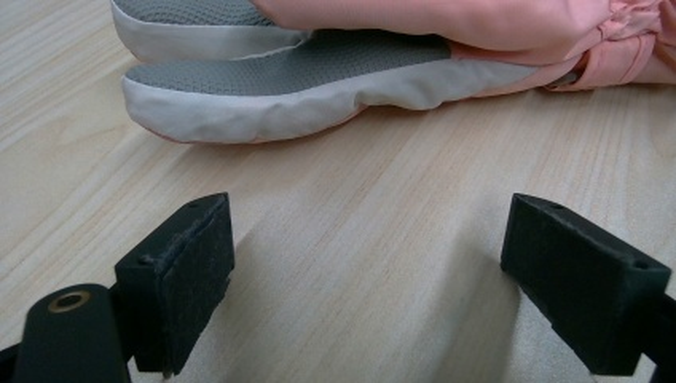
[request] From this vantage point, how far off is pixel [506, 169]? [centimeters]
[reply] 11.9 centimeters from the camera.
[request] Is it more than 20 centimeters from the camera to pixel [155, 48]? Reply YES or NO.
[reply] NO
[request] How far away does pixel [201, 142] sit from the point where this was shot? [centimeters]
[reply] Around 11.1 centimeters.
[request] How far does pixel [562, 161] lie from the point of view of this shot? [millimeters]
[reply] That's 121 millimeters.
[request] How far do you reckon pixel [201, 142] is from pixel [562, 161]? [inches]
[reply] Close to 4.8 inches.
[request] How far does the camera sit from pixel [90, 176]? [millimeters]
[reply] 117 millimeters, roughly.
